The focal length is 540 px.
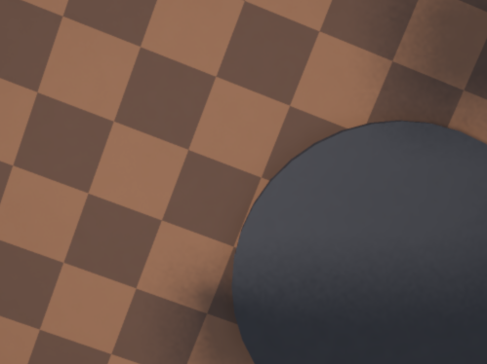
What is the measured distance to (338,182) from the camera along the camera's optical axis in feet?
0.54

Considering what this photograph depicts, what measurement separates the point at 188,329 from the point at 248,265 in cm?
3.1

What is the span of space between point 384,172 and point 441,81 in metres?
0.03

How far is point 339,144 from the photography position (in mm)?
162

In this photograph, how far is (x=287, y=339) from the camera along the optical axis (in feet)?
0.57

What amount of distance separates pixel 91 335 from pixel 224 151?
0.244 ft

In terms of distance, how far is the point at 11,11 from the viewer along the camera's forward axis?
6.35 inches

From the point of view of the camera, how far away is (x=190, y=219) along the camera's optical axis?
17.2 cm

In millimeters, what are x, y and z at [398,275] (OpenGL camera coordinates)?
(49, -30, -170)

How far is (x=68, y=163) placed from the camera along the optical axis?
0.17 metres

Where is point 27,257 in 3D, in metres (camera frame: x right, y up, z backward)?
(-0.068, -0.024, -0.177)

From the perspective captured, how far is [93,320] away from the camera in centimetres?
18.0

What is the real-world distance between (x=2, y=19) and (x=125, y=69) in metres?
0.04

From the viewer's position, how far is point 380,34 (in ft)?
0.52

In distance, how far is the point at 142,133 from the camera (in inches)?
6.59

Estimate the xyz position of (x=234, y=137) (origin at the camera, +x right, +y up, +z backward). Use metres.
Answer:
(-0.003, 0.014, -0.167)
